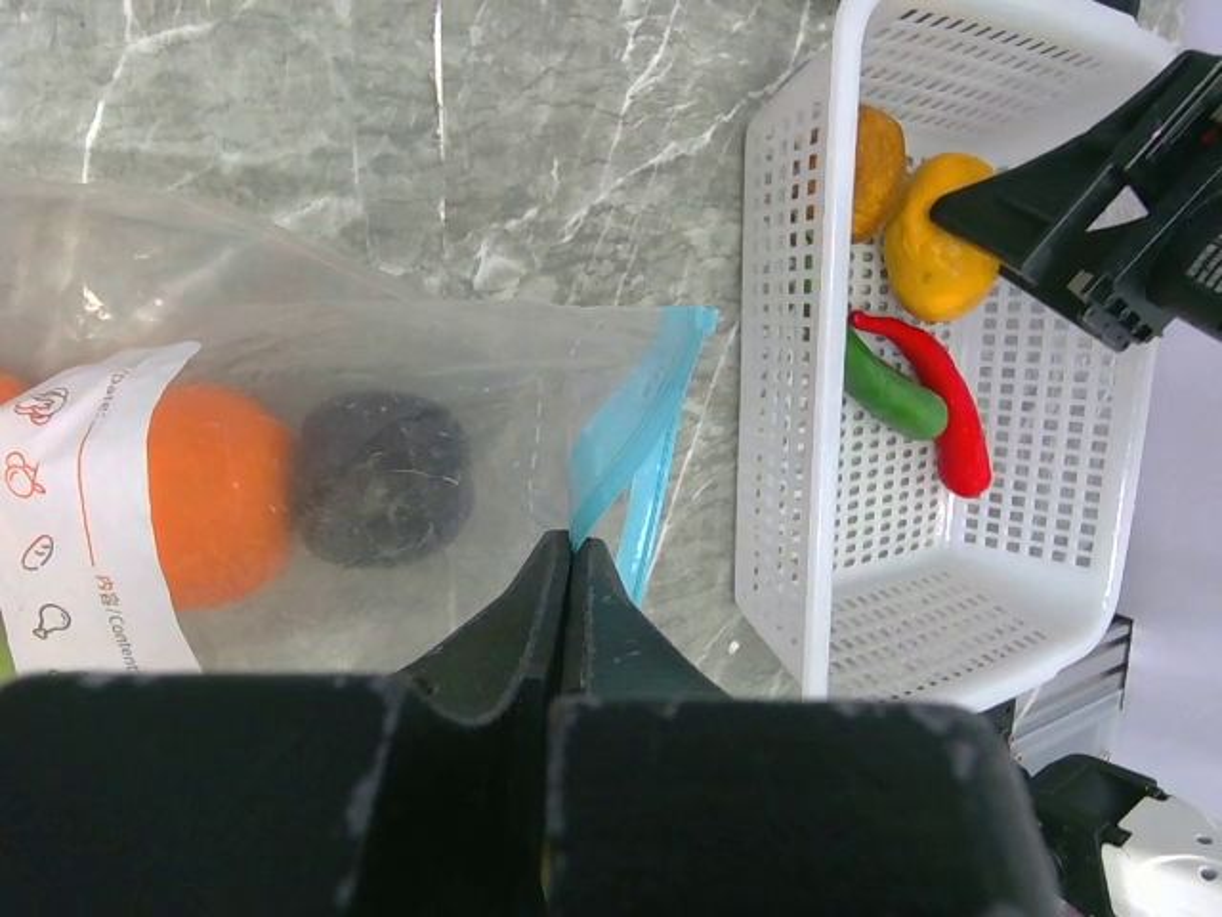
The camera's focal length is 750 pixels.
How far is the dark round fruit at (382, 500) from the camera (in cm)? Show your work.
Actual span ≈ 7.7 cm
Edge pixels: (382, 392), (382, 566)
Apparent span = 566 - 392 = 174 px
Distance = focal length * actual span / apparent span = 750 * 7.7 / 174 = 33.2 cm
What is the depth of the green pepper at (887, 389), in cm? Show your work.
Actual span ≈ 2.8 cm
Edge pixels: (871, 412), (901, 372)
Apparent span = sqrt((901 - 871)^2 + (412 - 372)^2) = 50 px
Distance = focal length * actual span / apparent span = 750 * 2.8 / 50 = 42.0 cm
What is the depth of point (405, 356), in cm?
32.3
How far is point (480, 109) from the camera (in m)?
0.320
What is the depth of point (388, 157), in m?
0.305
